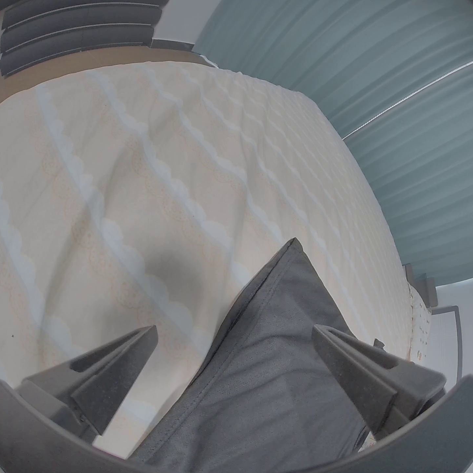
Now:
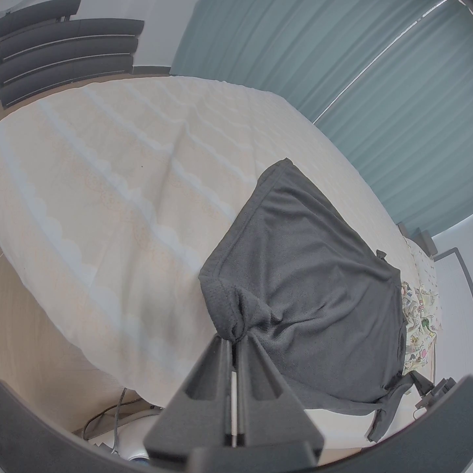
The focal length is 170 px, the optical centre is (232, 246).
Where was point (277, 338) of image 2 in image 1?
out of view
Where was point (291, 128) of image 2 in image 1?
[317, 155]
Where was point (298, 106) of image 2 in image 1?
[330, 115]
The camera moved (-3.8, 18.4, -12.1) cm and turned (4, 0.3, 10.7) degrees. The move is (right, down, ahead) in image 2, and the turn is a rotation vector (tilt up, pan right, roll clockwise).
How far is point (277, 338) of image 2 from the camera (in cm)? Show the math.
In image 1: out of view, so can't triangulate
Estimated depth ~ 14.4 cm
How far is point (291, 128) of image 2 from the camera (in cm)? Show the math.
In image 1: (317, 155)
Lens distortion: too large to triangulate
Estimated depth ~ 54.8 cm
